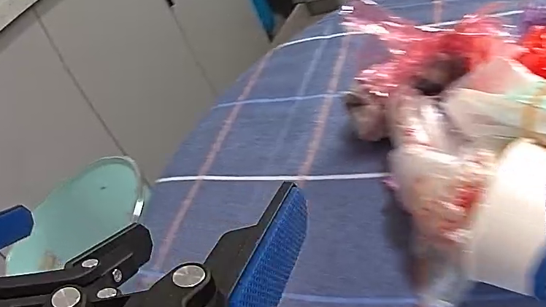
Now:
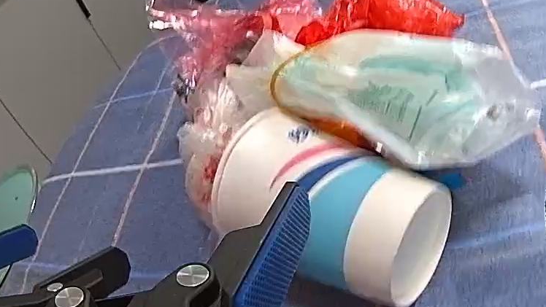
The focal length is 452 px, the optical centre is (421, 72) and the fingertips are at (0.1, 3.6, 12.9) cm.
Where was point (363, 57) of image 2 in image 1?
out of view
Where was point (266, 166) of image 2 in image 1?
[532, 196]
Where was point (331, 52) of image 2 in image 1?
out of view
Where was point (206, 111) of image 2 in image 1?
[418, 131]
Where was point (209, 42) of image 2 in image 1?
[412, 59]
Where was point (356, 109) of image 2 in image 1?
out of view
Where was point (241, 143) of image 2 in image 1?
[502, 171]
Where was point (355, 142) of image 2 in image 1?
out of view
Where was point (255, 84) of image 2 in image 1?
[503, 112]
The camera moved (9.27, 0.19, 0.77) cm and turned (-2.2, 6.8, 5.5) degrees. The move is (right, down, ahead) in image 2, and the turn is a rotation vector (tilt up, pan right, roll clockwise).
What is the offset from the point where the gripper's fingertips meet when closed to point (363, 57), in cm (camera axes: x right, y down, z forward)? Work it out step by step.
In image 1: out of view, so can't triangulate
Depth ≈ 17.7 cm
Right of the camera = (x − centre x) × depth / focal length = (363 − 421) × 17.7 / 452 = -2.3 cm
Down from the camera = (y − centre y) × depth / focal length = (57 − 72) × 17.7 / 452 = -0.6 cm
From the fingertips = (right, down, depth) − fingertips = (-2.3, -0.6, 17.7) − (0.1, 3.6, 12.9) = (-2.4, -4.2, 4.8) cm
If I closed now, would that point be between the fingertips? no
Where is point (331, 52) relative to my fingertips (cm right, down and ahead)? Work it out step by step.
In image 1: out of view, so can't triangulate
Depth ≈ 18.8 cm
Right of the camera = (x − centre x) × depth / focal length = (331 − 421) × 18.8 / 452 = -3.7 cm
Down from the camera = (y − centre y) × depth / focal length = (52 − 72) × 18.8 / 452 = -0.8 cm
From the fingertips = (right, down, depth) − fingertips = (-3.7, -0.8, 18.8) − (0.1, 3.6, 12.9) = (-3.8, -4.4, 5.9) cm
If I closed now, would that point be between the fingertips? no
